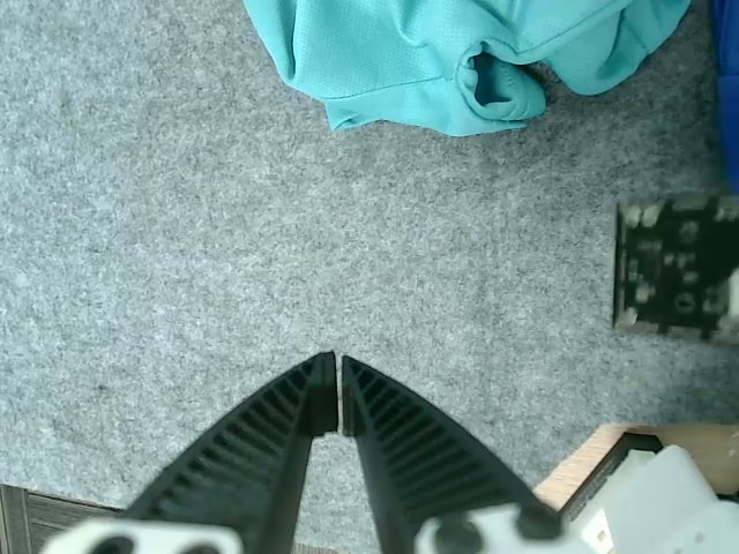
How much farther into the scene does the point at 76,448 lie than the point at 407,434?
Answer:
around 8.4 in
